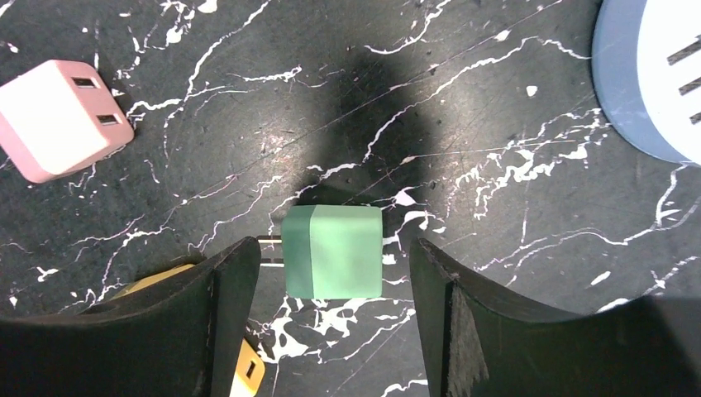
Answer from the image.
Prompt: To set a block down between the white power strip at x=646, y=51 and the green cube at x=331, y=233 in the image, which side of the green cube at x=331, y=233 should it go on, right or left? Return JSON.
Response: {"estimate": "right"}

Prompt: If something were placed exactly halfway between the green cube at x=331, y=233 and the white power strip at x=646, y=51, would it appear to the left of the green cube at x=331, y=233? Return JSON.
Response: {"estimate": "no"}

